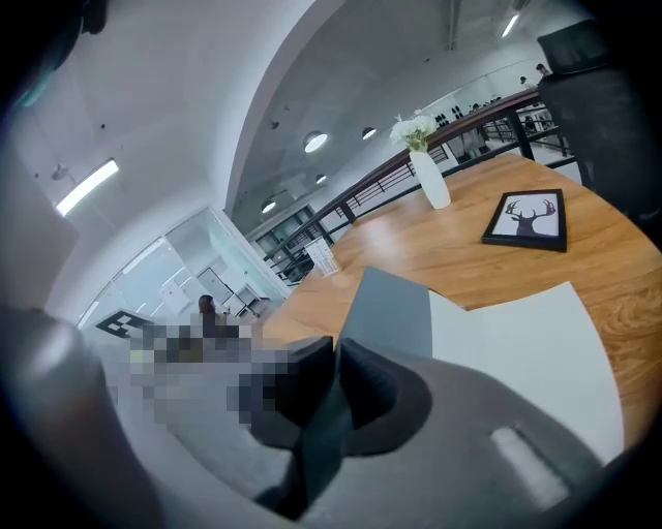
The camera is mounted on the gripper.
The spot at pixel (218, 138) closer than 9.7 feet to the lens? (Y/N) -> Y
Seen from the camera, which is farther off, the spot at pixel (205, 255) or the spot at pixel (232, 173)? Use a full sentence. -> Between the spot at pixel (205, 255) and the spot at pixel (232, 173), the object deeper in the scene is the spot at pixel (205, 255).
I want to know how far the spot at pixel (340, 328) is from the camera. In feet, please. Use a full sentence. -> Looking through the camera, the spot at pixel (340, 328) is about 1.0 feet away.
I want to know how far the spot at pixel (219, 201) is from the camera. In feet, please. Use a full sentence. -> Measured from the camera, the spot at pixel (219, 201) is 8.0 feet away.
How far off is the spot at pixel (232, 159) from whoever took this picture (feet)? Use a full sentence. -> The camera is separated from the spot at pixel (232, 159) by 5.1 feet.
